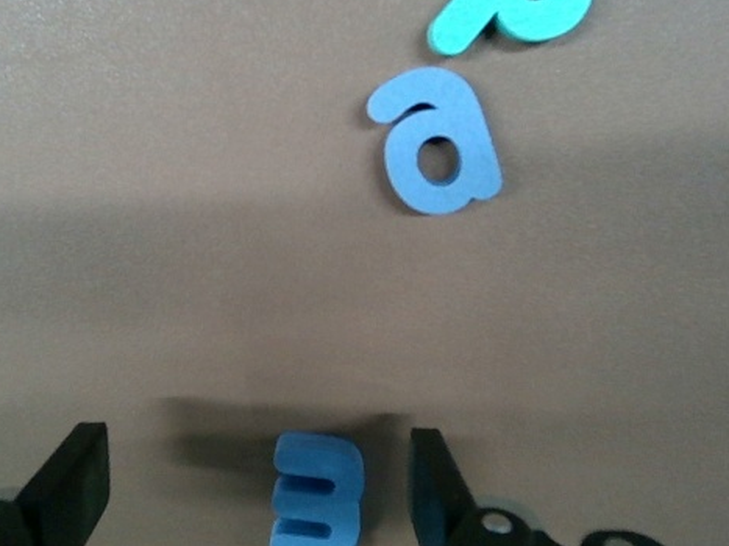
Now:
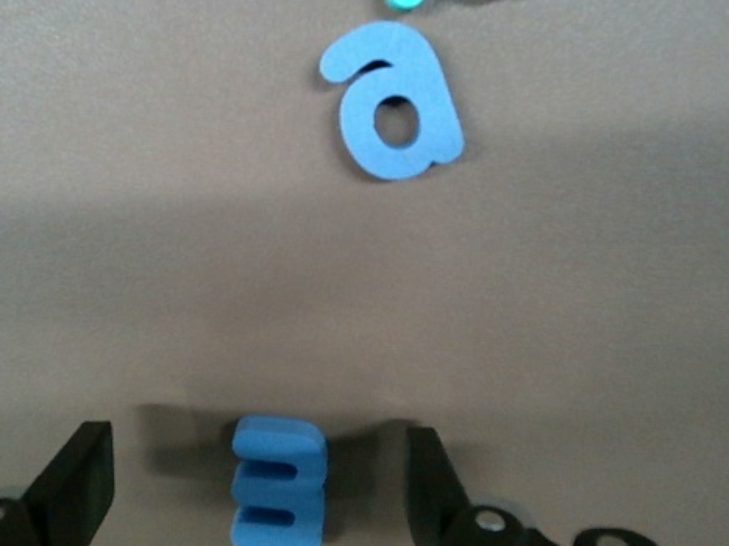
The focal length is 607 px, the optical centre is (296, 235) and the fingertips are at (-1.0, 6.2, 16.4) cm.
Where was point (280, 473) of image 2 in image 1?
[318, 488]
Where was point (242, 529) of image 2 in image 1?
[281, 540]
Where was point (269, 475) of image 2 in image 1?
[308, 489]
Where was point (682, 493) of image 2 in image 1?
[690, 499]
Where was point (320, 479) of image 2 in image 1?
[357, 495]
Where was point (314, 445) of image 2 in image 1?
[351, 463]
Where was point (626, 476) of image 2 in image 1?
[635, 481]
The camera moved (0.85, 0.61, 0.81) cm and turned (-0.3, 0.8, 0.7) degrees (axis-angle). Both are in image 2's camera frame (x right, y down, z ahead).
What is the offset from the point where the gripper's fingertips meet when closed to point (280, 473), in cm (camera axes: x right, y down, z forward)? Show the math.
Match in image 1: (318, 488)
Lens distortion: small
Corrected for the turn = (318, 488) rotated by (0.3, -0.8, -0.7) degrees = (313, 484)
Disparity in x = 313 - 280 = 33 px
Pixels from centre = 313 - 296 = 17 px
Depth = (focal length × move right - pixels from centre × move ahead) / disparity = (607 × 0.85 - 17 × 0.81) / 33 = (515.95 - 13.77) / 33 = 502.18 / 33 = 15.2 cm
Right of the camera = (x - centre x) × depth / focal length = (280 - 296) × 15.2 / 607 = -0.4 cm
Down from the camera = (y - centre y) × depth / focal length = (473 - 235) × 15.2 / 607 = 6.0 cm
From the fingertips = (right, down, depth) - fingertips = (-0.4, 6.0, 15.2) - (-1.0, 6.2, 16.4) = (0.6, -0.2, -1.2) cm
If I closed now, would that point be between the fingertips? yes
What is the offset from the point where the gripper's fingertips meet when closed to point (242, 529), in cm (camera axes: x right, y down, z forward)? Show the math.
Match in image 1: (281, 540)
Lens distortion: small
Corrected for the turn = (281, 540) rotated by (0.3, -0.8, -0.7) degrees = (276, 536)
Disparity in x = 276 - 242 = 34 px
Pixels from centre = 276 - 296 = -20 px
Depth = (focal length × move right - pixels from centre × move ahead) / disparity = (607 × 0.85 - (-20) × 0.81) / 34 = (515.95 - (-16.2)) / 34 = 532.15 / 34 = 15.7 cm
Right of the camera = (x - centre x) × depth / focal length = (242 - 296) × 15.7 / 607 = -1.4 cm
Down from the camera = (y - centre y) × depth / focal length = (529 - 235) × 15.7 / 607 = 7.6 cm
From the fingertips = (right, down, depth) - fingertips = (-1.4, 7.6, 15.7) - (-1.0, 6.2, 16.4) = (-0.4, 1.4, -0.7) cm
If I closed now, would that point be between the fingertips? maybe
